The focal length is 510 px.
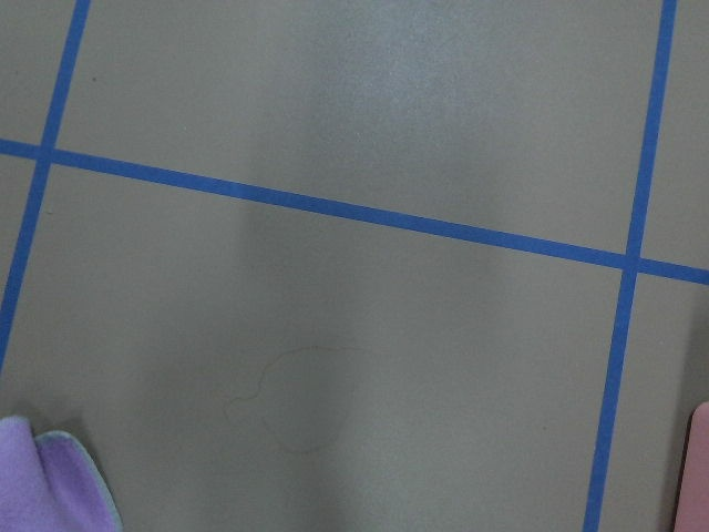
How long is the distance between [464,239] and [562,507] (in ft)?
0.600

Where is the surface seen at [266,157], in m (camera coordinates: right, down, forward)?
(-0.060, -0.071, 0.343)

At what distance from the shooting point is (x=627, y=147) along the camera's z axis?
0.345m

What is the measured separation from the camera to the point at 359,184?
34.2 cm

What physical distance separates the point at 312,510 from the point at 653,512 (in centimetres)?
21.9

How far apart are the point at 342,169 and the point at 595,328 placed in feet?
0.647

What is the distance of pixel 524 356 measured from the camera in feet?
1.099

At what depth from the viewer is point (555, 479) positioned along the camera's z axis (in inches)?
12.98

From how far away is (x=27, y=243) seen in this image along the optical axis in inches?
13.28

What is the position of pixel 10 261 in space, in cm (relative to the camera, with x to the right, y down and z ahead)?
(-22.7, -0.2, 33.6)

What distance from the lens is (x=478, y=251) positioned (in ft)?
1.114

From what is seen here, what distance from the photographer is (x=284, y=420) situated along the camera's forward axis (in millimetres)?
331

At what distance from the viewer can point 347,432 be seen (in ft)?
1.086

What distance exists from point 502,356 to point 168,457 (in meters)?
0.225

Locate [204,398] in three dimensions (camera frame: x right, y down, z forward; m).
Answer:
(-0.098, 0.087, 0.332)

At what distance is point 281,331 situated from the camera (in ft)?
1.099

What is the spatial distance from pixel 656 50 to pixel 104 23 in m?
0.377

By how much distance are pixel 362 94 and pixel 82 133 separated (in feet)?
0.622
